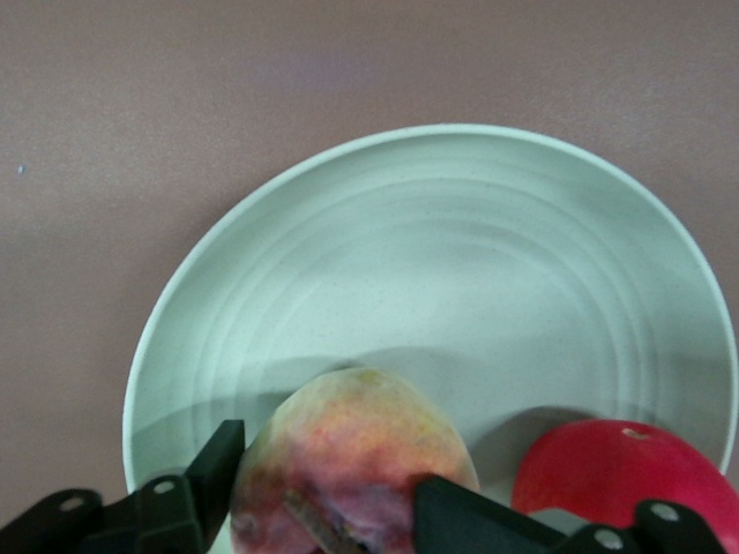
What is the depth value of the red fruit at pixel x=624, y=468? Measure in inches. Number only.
5.9
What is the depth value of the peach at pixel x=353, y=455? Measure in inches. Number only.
4.9
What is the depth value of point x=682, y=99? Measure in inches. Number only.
6.8
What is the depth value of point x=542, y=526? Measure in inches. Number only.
4.1
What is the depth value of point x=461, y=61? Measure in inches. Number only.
6.4
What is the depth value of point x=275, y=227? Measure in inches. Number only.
6.2
